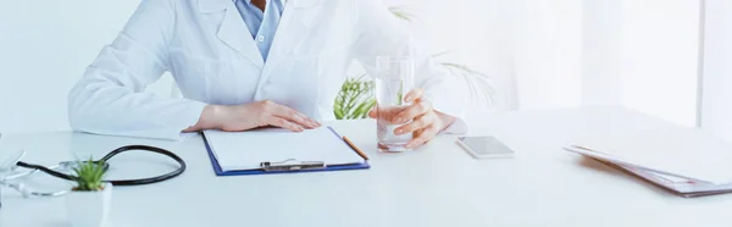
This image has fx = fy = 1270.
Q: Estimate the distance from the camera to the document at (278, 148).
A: Around 2.00 m.
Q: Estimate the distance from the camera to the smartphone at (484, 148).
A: Around 2.03 m.
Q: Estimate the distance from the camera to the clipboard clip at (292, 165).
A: Around 1.88 m.
